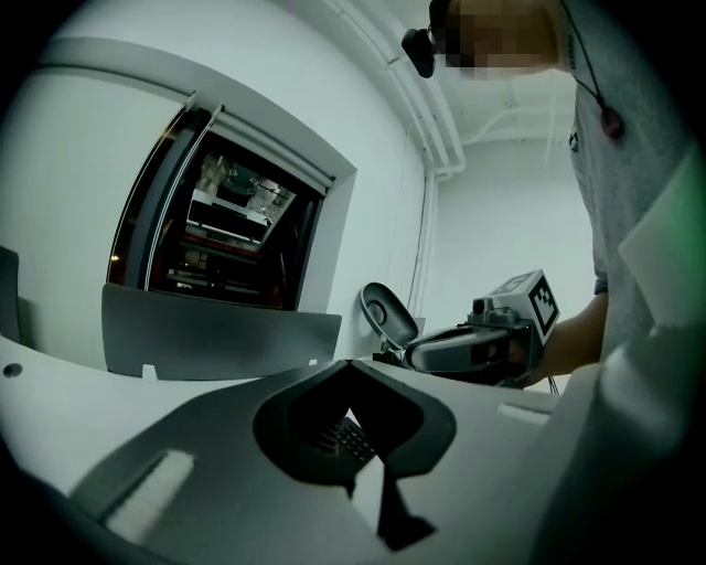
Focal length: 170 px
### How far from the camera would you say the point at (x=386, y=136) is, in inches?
39.6 inches

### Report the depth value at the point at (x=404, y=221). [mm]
1310 millimetres

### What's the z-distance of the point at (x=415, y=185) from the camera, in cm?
145.4 centimetres

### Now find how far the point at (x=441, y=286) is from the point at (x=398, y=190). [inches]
42.7 inches

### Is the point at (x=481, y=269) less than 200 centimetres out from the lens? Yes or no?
yes

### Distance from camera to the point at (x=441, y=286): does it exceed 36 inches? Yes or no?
yes

